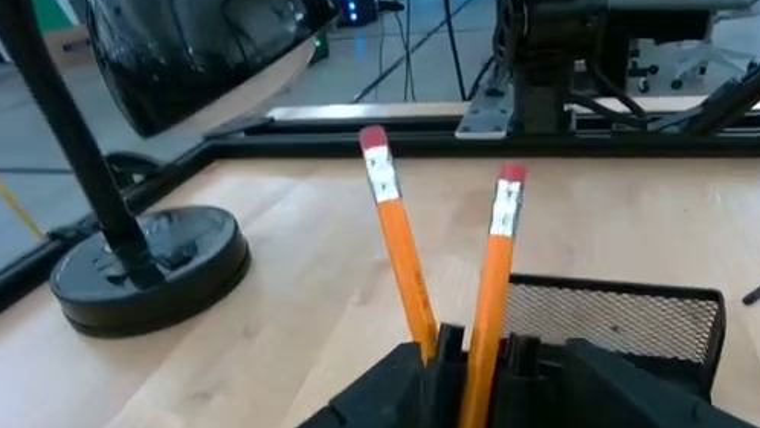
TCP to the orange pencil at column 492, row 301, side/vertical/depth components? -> right by 0 millimetres; up by 13 millimetres; forward by 1 millimetre
